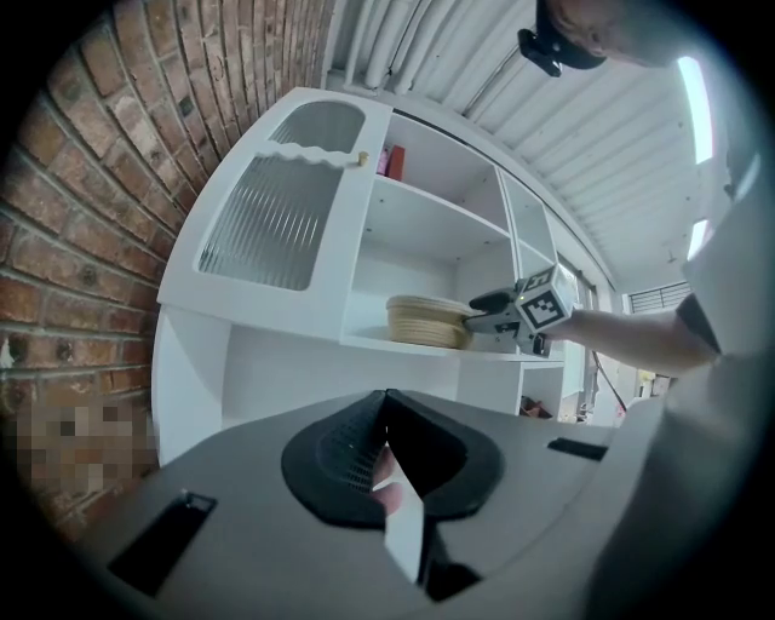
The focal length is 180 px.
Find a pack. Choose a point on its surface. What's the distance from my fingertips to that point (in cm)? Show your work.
Where the fingertips would meet: pixel (399, 388), depth ≈ 11.0 cm
Pack: pixel (428, 321), depth ≈ 34.8 cm
Ahead = object depth - fingertip depth = 34.8 - 11.0 = 23.8 cm
Right of the fingertips ≈ 7.2 cm
Down from the fingertips ≈ -2.1 cm
Straight-line distance = √(ahead² + right² + down²) = √(23.8² + 7.2² + (-2.1)²) = 25.0 cm
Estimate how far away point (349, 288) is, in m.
0.26
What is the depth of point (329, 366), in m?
0.54
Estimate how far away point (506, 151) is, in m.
1.07
